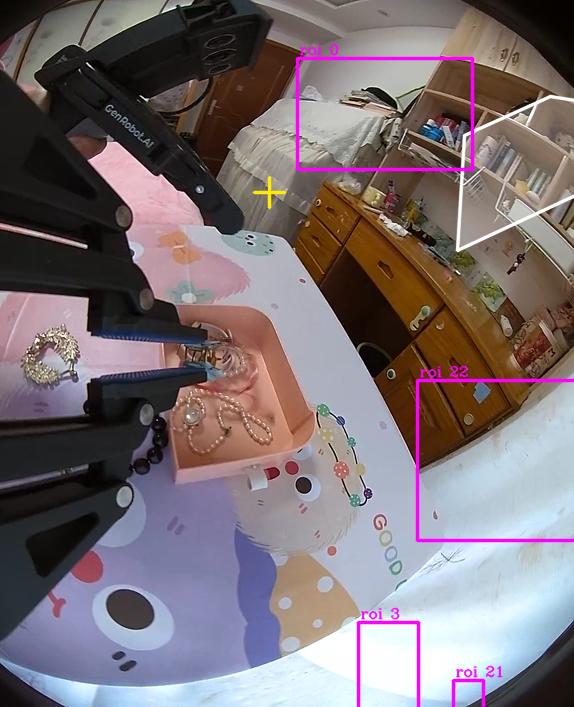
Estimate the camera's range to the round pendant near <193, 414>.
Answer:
That's 24.7 centimeters.
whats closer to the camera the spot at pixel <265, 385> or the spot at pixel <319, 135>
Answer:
It's the spot at pixel <265, 385>.
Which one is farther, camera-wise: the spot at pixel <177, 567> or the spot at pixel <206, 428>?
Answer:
The spot at pixel <206, 428> lies farther out.
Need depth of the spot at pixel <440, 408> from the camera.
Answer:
64.3 centimeters or so.
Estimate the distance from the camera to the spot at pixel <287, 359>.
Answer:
28.0 centimeters from the camera.
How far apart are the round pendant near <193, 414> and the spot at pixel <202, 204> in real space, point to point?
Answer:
They're about 18.4 centimeters apart.
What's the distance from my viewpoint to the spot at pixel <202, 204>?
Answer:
14.1 centimeters.
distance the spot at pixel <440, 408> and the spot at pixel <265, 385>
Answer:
Somewhere around 60.5 centimeters.
